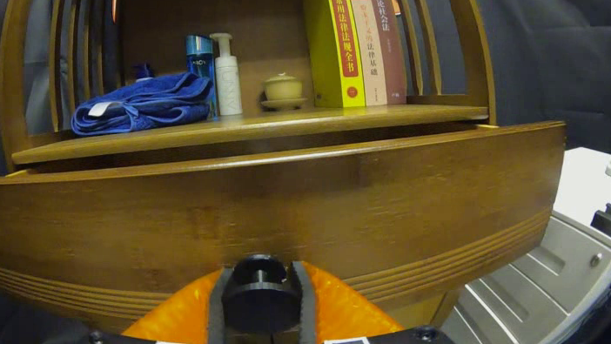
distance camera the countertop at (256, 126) 255 mm
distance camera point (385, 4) 433 mm
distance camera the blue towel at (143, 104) 314 mm
